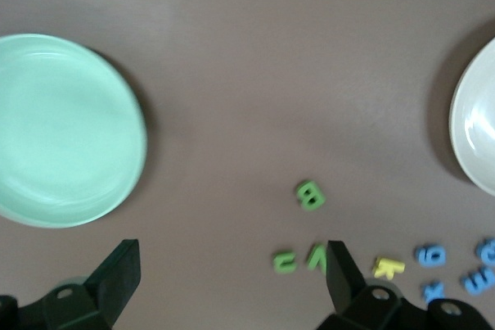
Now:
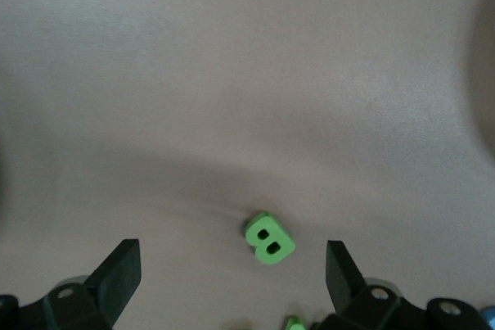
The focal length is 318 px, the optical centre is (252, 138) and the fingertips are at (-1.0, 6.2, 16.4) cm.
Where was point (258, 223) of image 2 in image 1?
[305, 186]
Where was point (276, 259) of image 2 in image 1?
[313, 208]
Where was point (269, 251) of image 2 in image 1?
[309, 203]
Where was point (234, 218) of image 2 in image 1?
[290, 183]
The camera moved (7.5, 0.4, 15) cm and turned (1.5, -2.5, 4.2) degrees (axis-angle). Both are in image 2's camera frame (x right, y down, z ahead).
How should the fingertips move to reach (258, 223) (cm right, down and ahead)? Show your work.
Match in image 1: (305, 186)
Lens distortion: small
Corrected for the turn = (305, 186) rotated by (-1.5, 2.5, -4.2) degrees = (323, 190)
Shift in x = 323 - 258 = 65 px
Pixels from centre = 323 - 252 = 71 px
Depth = (focal length · move right - pixels from centre · move ahead) / shift = (318 · 7.5 - 71 · 15) / 65 = (2385 - 1065) / 65 = 1320 / 65 = 20.3 cm
Right of the camera = (x - centre x) · depth / focal length = (258 - 252) · 20.3 / 318 = 0.4 cm
Down from the camera = (y - centre y) · depth / focal length = (223 - 138) · 20.3 / 318 = 5.4 cm
Offset = (right, down, depth) - fingertips = (0.4, 5.4, 20.3) - (-1.0, 6.2, 16.4) = (1.4, -0.8, 3.9) cm
Between the fingers? no
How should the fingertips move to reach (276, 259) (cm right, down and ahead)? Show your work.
Match in image 1: (313, 208)
Lens distortion: small
Corrected for the turn = (313, 208) rotated by (-1.5, 2.5, -4.2) degrees = (333, 212)
Shift in x = 333 - 276 = 57 px
Pixels from centre = 333 - 252 = 81 px
Depth = (focal length · move right - pixels from centre · move ahead) / shift = (318 · 7.5 - 81 · 15) / 57 = (2385 - 1215) / 57 = 1170 / 57 = 20.5 cm
Right of the camera = (x - centre x) · depth / focal length = (276 - 252) · 20.5 / 318 = 1.5 cm
Down from the camera = (y - centre y) · depth / focal length = (259 - 138) · 20.5 / 318 = 7.8 cm
Offset = (right, down, depth) - fingertips = (1.5, 7.8, 20.5) - (-1.0, 6.2, 16.4) = (2.5, 1.6, 4.1) cm
Between the fingers? no
